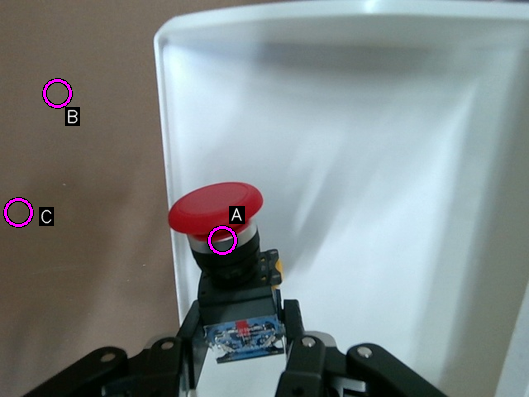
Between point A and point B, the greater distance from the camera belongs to point B.
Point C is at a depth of 298 millimeters.
